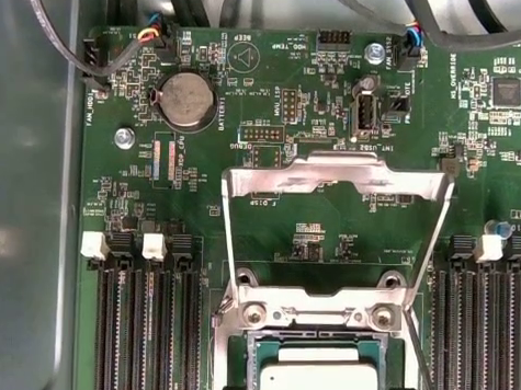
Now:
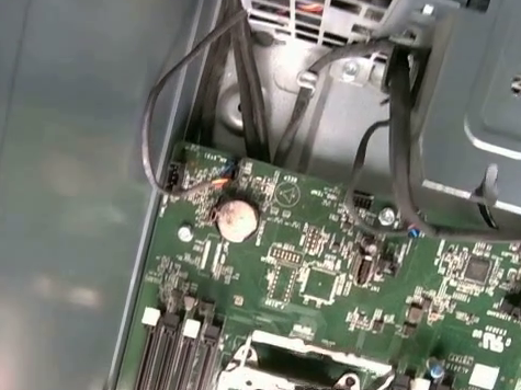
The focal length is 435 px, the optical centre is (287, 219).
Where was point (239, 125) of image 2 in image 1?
[168, 7]
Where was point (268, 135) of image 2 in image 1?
[205, 9]
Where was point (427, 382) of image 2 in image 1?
[496, 238]
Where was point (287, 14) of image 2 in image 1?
out of view
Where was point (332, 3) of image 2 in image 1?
out of view
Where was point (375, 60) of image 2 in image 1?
out of view
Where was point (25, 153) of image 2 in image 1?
out of view
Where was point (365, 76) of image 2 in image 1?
out of view
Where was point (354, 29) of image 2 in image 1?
out of view
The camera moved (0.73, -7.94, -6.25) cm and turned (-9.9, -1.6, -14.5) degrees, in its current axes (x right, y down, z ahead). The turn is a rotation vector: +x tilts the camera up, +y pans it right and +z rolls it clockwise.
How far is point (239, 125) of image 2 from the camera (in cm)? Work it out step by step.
Match in image 1: (168, 7)
Lens distortion: small
With the camera's turn undone = (168, 7) rotated by (9.9, 1.6, 14.5) degrees = (241, -119)
Shift in y = -119 − 125 = -244 px
Pixels from centre = -119 − 219 = -338 px
Depth = (focal length × move down − pixels from centre × move ahead) / shift = (435 × (-7.94) − (-338) × (-6.25)) / (-244) = (-3453.9 − 2112.5) / (-244) = -5566.4 / (-244) = 22.8 cm
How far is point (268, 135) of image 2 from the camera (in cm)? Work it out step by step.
Match in image 1: (205, 9)
Lens distortion: small
With the camera's turn undone = (205, 9) rotated by (9.9, 1.6, 14.5) degrees = (280, -106)
Shift in y = -106 − 135 = -241 px
Pixels from centre = -106 − 219 = -325 px
Depth = (focal length × move down − pixels from centre × move ahead) / shift = (435 × (-7.94) − (-325) × (-6.25)) / (-241) = (-3453.9 − 2031.25) / (-241) = -5485.15 / (-241) = 22.8 cm
